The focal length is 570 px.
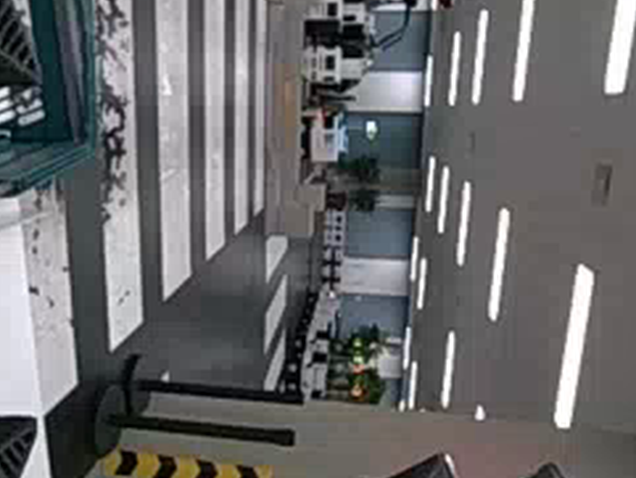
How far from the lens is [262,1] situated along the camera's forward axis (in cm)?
585.8

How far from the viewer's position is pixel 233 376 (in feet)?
17.344

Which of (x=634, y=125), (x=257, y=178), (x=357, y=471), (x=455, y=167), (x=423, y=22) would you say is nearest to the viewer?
(x=357, y=471)

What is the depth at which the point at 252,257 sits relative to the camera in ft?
19.850

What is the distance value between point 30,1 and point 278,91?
22.072ft

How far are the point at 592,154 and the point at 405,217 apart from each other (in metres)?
8.306

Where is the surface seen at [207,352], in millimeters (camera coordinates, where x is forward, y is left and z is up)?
(4323, 857, -874)

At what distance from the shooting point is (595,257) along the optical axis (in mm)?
4072

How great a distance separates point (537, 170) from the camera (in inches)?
216.38

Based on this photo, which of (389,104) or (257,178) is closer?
(257,178)

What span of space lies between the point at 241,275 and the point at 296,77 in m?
3.033

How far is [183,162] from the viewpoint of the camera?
3.557 metres

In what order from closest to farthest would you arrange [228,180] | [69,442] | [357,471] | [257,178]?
[69,442] < [357,471] < [228,180] < [257,178]

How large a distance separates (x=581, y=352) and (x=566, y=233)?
0.961 meters

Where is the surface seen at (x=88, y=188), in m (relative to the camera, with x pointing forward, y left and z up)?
(2.298, 0.957, 0.210)

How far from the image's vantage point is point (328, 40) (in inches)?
351.00

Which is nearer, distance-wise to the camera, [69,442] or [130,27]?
[69,442]

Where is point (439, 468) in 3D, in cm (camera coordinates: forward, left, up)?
(192.5, -39.6, -76.0)

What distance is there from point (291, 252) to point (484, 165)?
3.200m

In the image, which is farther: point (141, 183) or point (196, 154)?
point (196, 154)

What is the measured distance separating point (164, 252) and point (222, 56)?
6.053ft

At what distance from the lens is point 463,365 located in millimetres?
8019

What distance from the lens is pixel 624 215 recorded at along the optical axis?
3.689m
